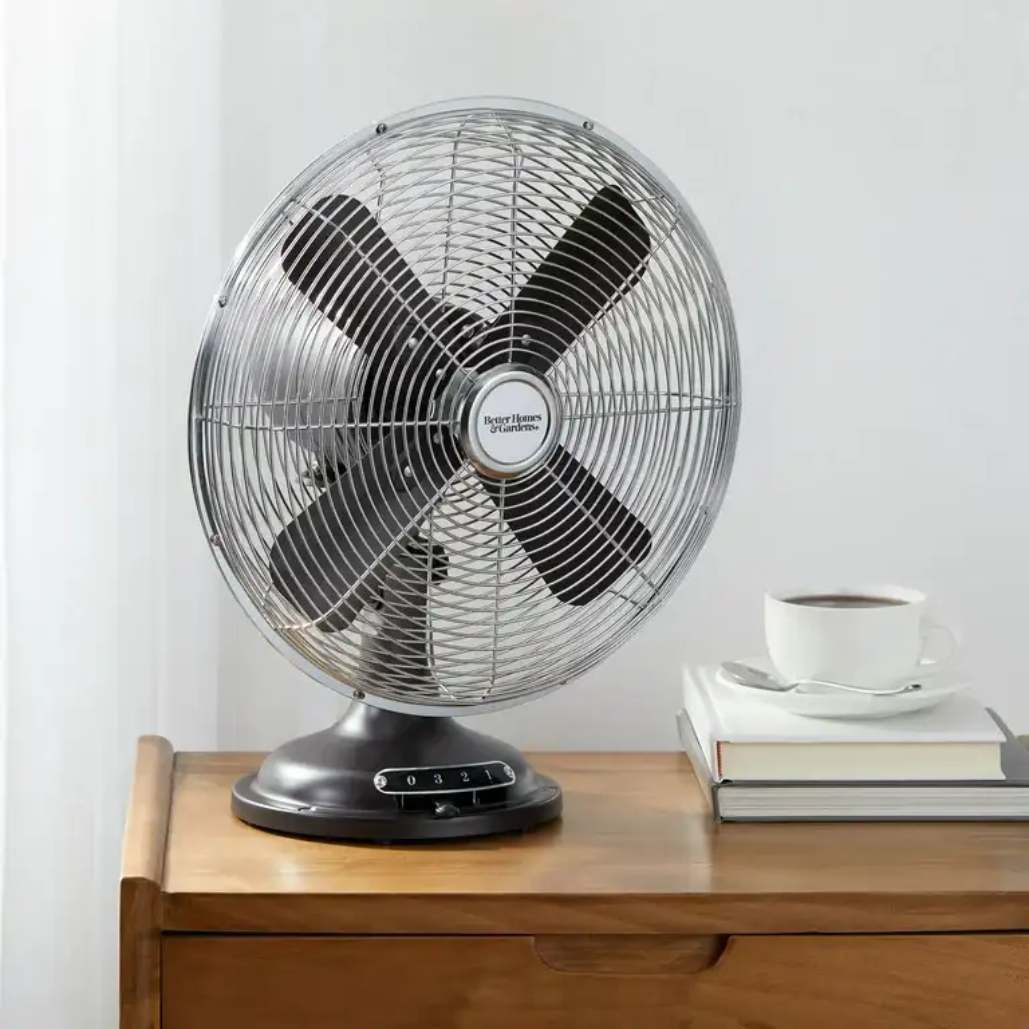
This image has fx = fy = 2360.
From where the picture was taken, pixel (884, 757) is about 1.41 metres away.
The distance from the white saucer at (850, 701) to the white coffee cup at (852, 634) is 0.04 metres.
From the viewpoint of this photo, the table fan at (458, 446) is 1.32 metres away.
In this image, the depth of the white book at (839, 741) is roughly 1.40 metres.
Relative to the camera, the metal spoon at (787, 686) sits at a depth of 1.45 metres.
